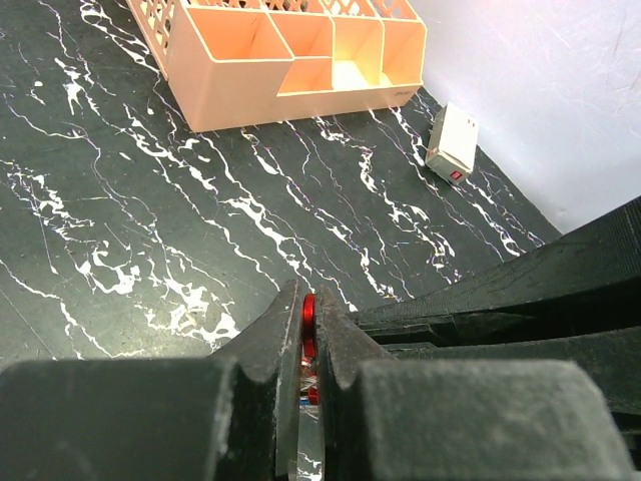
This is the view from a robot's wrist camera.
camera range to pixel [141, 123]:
0.362 meters
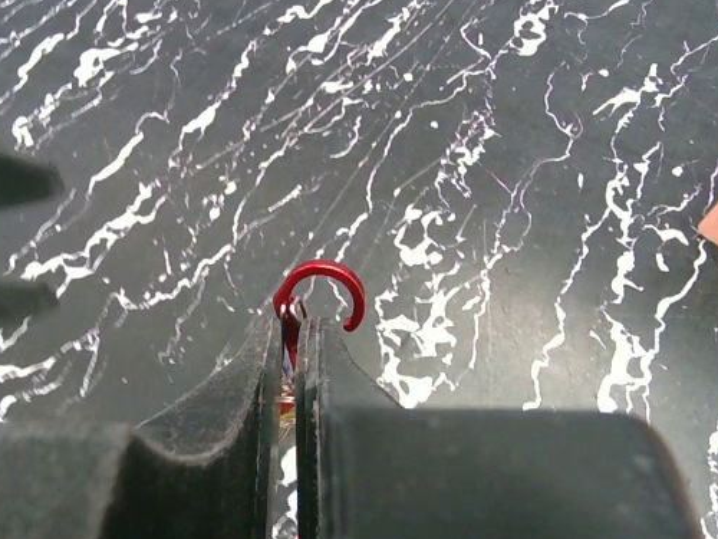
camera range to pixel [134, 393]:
0.322 meters
